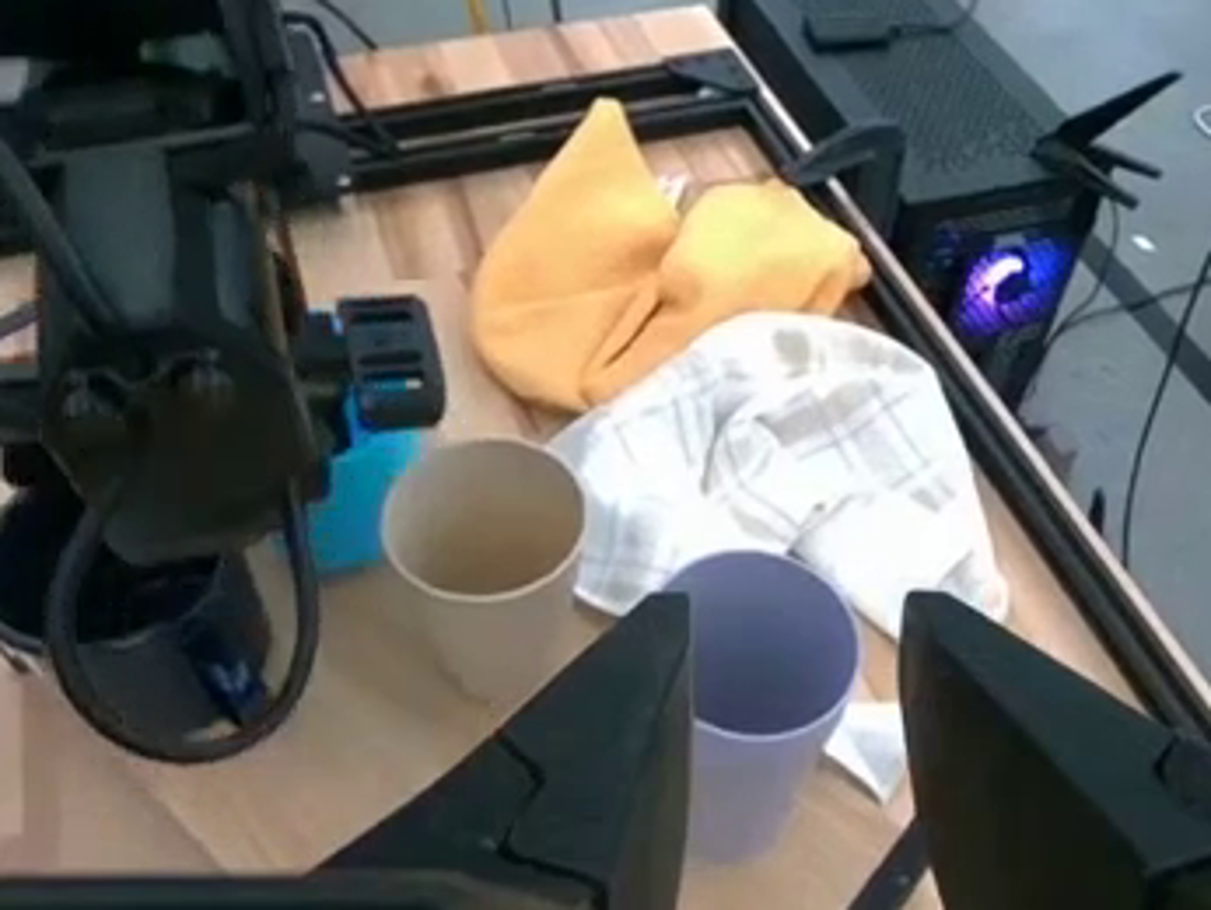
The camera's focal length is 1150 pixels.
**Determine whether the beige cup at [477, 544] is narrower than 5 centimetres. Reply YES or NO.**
NO.

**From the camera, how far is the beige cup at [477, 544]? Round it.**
0.50 metres.

